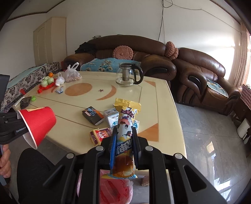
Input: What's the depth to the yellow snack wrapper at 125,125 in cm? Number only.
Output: 10.6
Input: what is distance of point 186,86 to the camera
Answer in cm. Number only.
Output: 111.1
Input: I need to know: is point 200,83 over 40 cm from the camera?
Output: Yes
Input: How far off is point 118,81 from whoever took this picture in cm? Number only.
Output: 64.0
